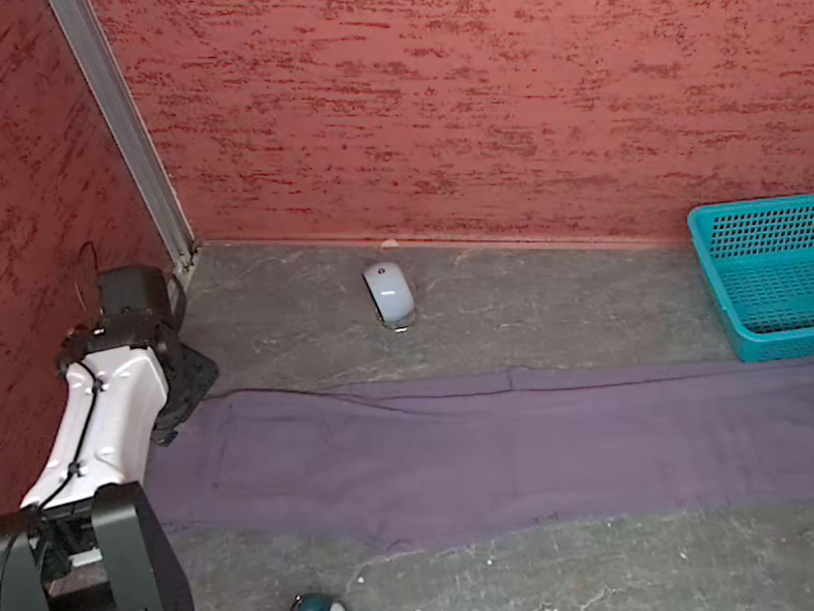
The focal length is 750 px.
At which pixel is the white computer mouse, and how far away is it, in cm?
(385, 281), 108.0 cm
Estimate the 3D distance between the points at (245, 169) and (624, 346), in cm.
64.0
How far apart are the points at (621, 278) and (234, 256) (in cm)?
63.5
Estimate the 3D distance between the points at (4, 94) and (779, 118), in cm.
98.3
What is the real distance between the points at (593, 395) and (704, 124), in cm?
42.2
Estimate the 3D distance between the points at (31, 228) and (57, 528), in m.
0.550
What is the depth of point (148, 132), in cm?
110.5
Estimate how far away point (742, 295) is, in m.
1.177
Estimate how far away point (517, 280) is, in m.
1.206
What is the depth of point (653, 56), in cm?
99.6
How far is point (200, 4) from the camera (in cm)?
94.9
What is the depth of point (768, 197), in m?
1.181
